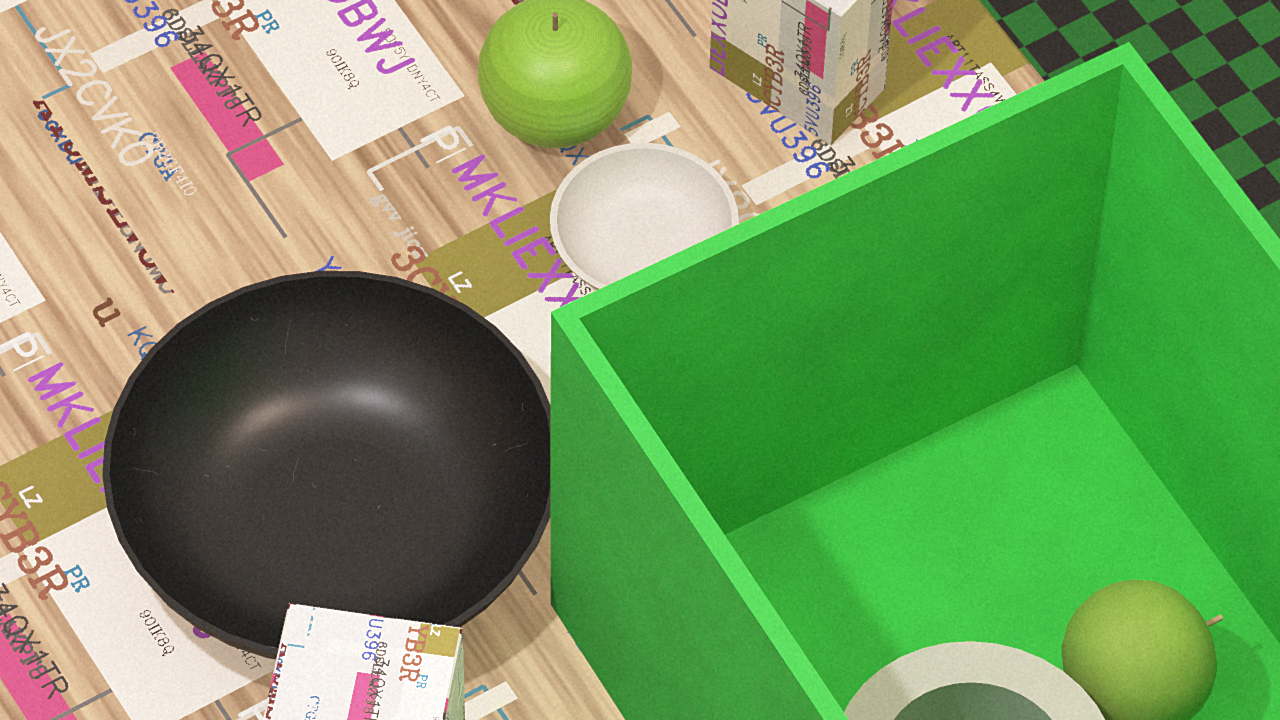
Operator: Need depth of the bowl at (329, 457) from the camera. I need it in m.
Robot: 2.2 m.
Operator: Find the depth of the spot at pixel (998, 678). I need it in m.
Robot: 2.1 m.
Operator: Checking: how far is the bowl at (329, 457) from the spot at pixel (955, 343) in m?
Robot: 0.3 m.
